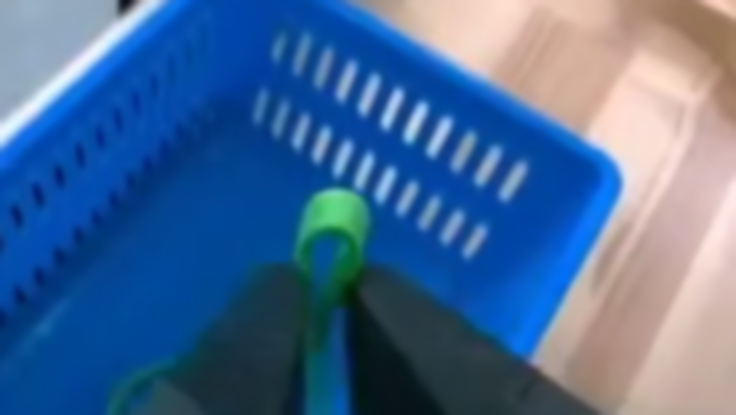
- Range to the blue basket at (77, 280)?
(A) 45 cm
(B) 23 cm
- (B) 23 cm
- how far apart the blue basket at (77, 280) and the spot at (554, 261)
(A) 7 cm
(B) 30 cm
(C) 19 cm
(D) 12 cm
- (D) 12 cm
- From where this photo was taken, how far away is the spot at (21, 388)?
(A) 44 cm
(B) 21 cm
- (B) 21 cm
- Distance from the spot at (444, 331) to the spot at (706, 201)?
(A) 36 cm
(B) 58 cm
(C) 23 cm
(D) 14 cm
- (C) 23 cm
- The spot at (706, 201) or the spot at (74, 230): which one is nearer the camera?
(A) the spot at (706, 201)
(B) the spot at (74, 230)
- (B) the spot at (74, 230)
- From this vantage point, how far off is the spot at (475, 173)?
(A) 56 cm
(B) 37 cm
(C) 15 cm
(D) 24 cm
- (D) 24 cm
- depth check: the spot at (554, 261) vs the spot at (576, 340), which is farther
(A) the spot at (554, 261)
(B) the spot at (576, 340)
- (B) the spot at (576, 340)
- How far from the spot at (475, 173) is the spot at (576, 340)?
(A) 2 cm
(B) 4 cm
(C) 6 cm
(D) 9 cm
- (C) 6 cm
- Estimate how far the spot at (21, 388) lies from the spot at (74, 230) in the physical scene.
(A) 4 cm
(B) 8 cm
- (A) 4 cm
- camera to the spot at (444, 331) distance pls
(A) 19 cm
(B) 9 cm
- (B) 9 cm
